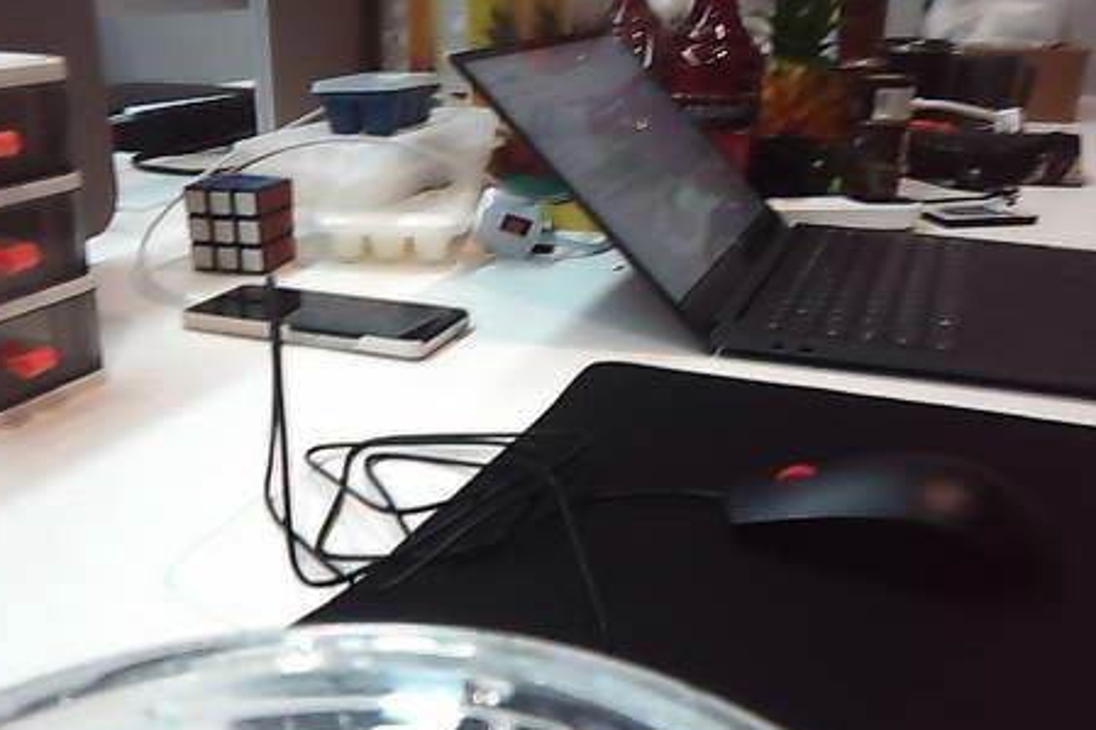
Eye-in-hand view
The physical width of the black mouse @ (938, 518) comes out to 4.4 cm.
